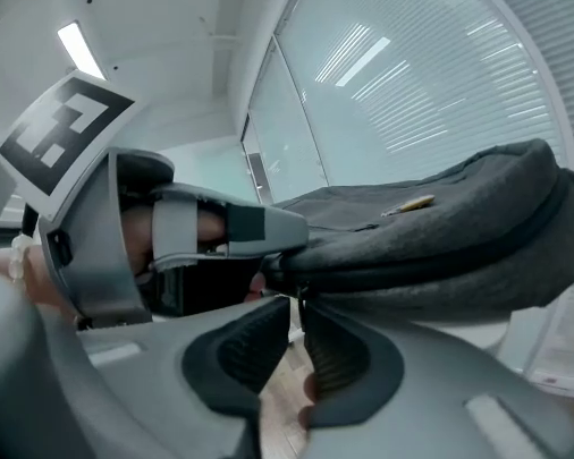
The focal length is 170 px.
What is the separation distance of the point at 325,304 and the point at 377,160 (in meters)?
0.80

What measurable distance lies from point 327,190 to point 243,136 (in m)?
2.94

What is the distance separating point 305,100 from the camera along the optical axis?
37.63 inches

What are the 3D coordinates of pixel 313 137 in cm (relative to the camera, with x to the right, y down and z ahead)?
(17.4, -61.5, 103.3)

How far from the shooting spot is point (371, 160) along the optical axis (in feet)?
2.36

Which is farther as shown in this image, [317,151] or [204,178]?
[204,178]

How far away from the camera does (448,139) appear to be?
38.6 cm

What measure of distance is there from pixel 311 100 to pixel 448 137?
2.773 ft

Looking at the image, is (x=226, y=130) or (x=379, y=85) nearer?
(x=379, y=85)

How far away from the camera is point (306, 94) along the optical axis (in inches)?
36.34

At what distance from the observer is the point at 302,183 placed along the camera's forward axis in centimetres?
137.3

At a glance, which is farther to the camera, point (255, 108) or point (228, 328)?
point (255, 108)

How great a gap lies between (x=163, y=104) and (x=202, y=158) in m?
1.43

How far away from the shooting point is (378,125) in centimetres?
60.9

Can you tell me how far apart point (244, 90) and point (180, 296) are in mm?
2669

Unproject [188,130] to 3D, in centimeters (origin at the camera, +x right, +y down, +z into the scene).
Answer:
(-183.4, -176.7, 261.0)

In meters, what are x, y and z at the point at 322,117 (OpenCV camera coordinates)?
(0.210, -0.678, 0.887)

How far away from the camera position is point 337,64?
2.045 ft

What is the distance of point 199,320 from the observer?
0.237ft

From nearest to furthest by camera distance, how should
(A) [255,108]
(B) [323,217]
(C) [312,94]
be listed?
(B) [323,217] → (C) [312,94] → (A) [255,108]

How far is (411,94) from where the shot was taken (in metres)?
0.42

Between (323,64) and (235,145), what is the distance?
256.2 cm

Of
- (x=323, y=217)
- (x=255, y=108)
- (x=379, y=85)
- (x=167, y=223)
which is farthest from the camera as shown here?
(x=255, y=108)
